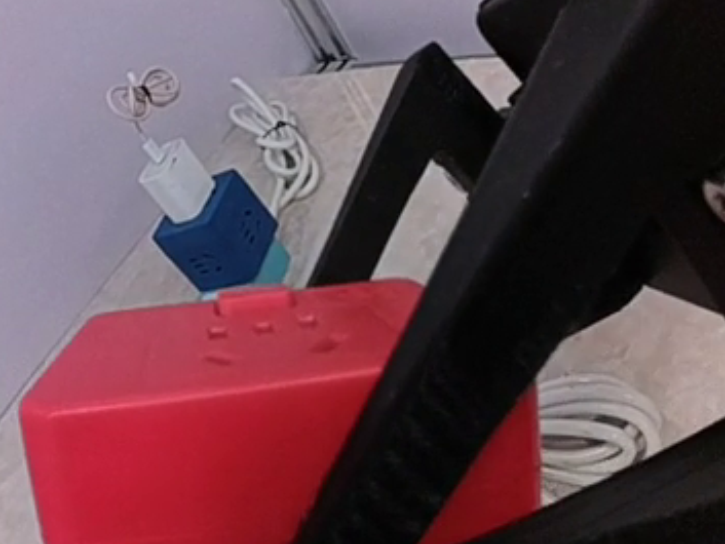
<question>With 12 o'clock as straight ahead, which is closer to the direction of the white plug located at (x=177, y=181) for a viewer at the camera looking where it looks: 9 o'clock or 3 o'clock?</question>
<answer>9 o'clock</answer>
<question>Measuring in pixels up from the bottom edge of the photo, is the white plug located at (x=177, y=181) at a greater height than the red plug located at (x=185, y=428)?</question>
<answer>Yes</answer>
